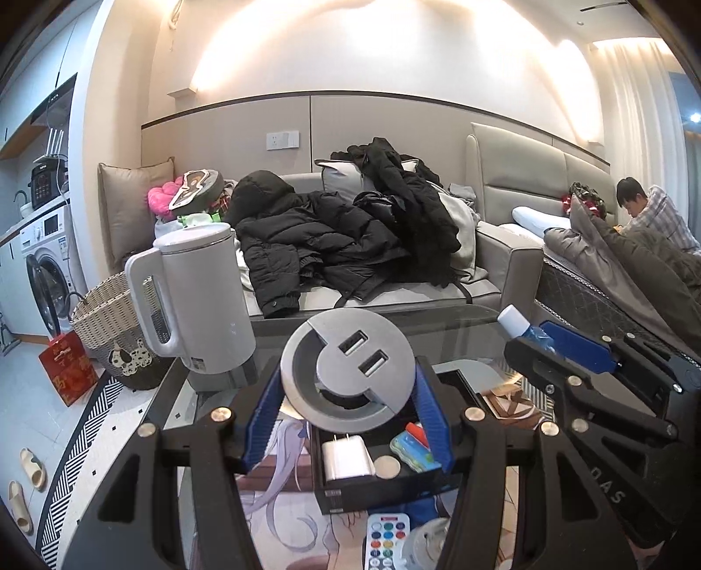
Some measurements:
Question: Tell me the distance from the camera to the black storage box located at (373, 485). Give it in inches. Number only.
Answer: 6.6

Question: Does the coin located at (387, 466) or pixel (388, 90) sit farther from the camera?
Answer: pixel (388, 90)

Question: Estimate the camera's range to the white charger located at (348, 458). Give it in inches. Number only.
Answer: 8.1

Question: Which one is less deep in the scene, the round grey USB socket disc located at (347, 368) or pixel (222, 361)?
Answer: round grey USB socket disc located at (347, 368)

